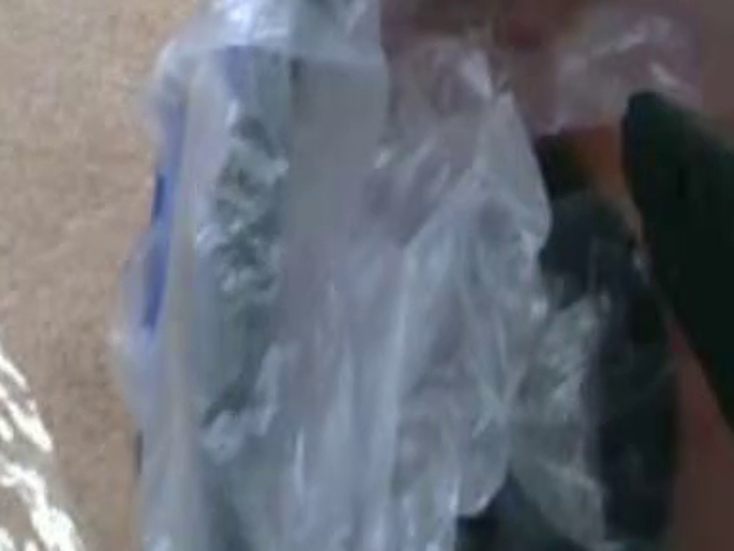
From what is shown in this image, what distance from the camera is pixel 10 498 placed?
1.173ft

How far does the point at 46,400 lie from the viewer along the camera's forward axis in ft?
1.194

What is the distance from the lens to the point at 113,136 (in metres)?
0.378

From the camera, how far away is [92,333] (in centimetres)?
37.0

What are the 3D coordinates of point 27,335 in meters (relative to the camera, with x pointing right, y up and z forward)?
(-0.136, -0.019, 0.363)

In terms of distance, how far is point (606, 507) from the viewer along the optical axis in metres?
0.403

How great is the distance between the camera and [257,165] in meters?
0.125

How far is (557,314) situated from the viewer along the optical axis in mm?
408

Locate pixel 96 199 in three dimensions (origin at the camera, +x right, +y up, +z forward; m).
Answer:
(-0.111, 0.023, 0.374)

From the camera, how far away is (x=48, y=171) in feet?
1.213

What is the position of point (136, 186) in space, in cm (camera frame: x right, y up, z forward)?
(-9.6, 2.7, 37.9)

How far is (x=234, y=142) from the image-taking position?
123mm
